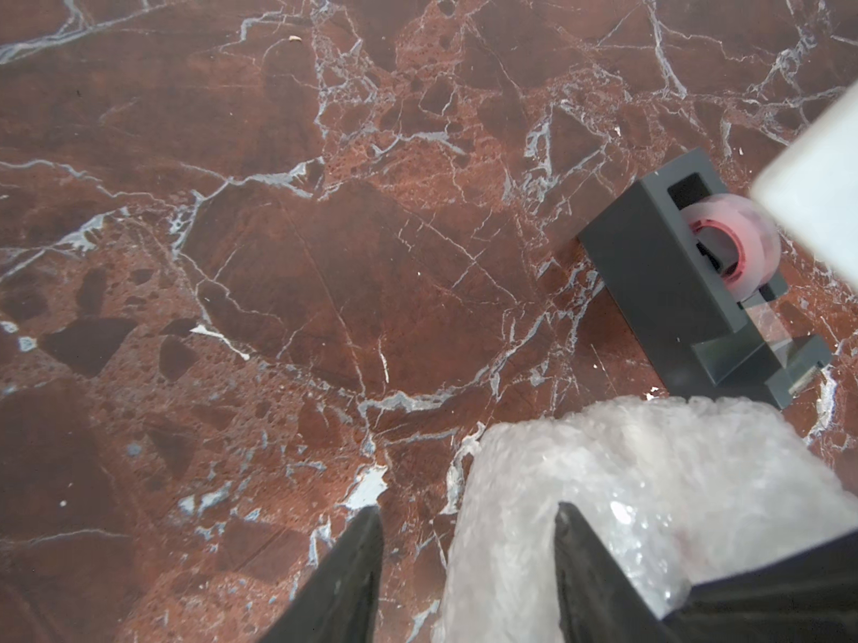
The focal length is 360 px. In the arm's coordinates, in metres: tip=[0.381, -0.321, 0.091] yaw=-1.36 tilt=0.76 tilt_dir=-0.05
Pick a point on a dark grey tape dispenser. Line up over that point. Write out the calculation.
Dark grey tape dispenser: at (678, 279)
Going straight down, the gripper lands at: (426, 480)
Gap right in the picture ≈ 0.110 m
Gap up in the picture ≈ 0.086 m
Picture right, in the arm's axes = (cos(yaw), sin(yaw)) = (cos(-1.36), sin(-1.36)) = (0.209, -0.978)
Picture up, in the arm's axes = (-sin(yaw), cos(yaw)) = (0.978, 0.209)
Move = gap right * picture right + gap up * picture up = 0.110 * (0.209, -0.978) + 0.086 * (0.978, 0.209) = (0.107, -0.090) m
Goal = tip + move = (0.381, -0.321) + (0.107, -0.090) = (0.488, -0.411) m
Length of the move = sqrt(0.107^2 + (-0.090)^2) = 0.140 m
Already lined up (within 0.02 m)? 0.140 >= 0.02, so no
